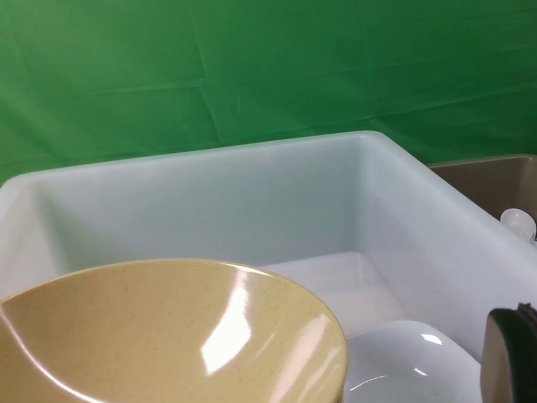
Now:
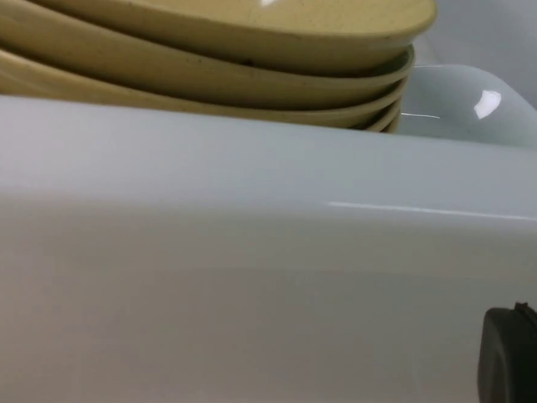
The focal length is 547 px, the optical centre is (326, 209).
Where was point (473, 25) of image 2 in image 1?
[401, 259]
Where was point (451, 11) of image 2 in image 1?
[381, 243]
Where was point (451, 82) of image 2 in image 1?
[389, 340]
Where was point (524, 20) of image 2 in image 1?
[435, 263]
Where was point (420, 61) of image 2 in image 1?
[368, 291]
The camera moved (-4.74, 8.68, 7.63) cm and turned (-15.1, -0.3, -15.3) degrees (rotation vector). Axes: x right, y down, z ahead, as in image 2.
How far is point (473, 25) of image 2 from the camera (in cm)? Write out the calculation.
In image 1: (401, 259)
Lens distortion: small
Corrected for the turn = (401, 259) rotated by (15.1, 0.3, 15.3) degrees = (408, 134)
Shift in y = 134 - 25 = 109 px
Pixels from centre = 134 - 209 = -75 px
Depth = (focal length × move down - pixels from centre × move ahead) / shift = (547 × 8.68 - (-75) × 7.63) / 109 = (4747.96 - (-572.25)) / 109 = 5320.21 / 109 = 48.8 cm
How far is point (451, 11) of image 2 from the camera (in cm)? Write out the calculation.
In image 1: (381, 243)
Lens distortion: small
Corrected for the turn = (381, 243) rotated by (15.1, 0.3, 15.3) degrees = (393, 113)
Shift in y = 113 - 11 = 102 px
Pixels from centre = 113 - 209 = -96 px
Depth = (focal length × move down - pixels from centre × move ahead) / shift = (547 × 8.68 - (-96) × 7.63) / 102 = (4747.96 - (-732.48)) / 102 = 5480.44 / 102 = 53.7 cm
